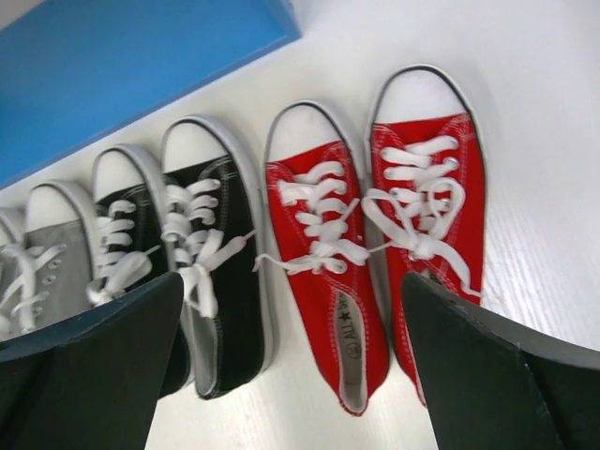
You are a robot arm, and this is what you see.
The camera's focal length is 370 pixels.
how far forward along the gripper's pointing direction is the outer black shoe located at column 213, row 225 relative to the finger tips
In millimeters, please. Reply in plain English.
Along the gripper's pointing direction, the outer black shoe located at column 213, row 225 lies ahead of the fingertips by 130 millimeters.
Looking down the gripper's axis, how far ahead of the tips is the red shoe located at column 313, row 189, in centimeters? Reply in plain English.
The fingertips would draw even with the red shoe located at column 313, row 189 after a forward move of 13 centimeters.
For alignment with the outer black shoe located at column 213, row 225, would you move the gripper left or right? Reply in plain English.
Aligning the TCP with the outer black shoe located at column 213, row 225 requires a shift to the left.
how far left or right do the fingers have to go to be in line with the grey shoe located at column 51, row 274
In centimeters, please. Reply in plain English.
Laterally, the grey shoe located at column 51, row 274 lies away from the gripper tips by 25 centimeters left.
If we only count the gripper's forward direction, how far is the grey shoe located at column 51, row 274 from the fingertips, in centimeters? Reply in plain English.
The gripper's remaining advance to be level with the grey shoe located at column 51, row 274 is 12 centimeters.
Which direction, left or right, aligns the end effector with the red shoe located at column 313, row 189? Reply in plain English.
From the hand's current position, the red shoe located at column 313, row 189 is to the right.
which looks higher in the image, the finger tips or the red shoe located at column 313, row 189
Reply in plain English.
The red shoe located at column 313, row 189 is higher in the image.
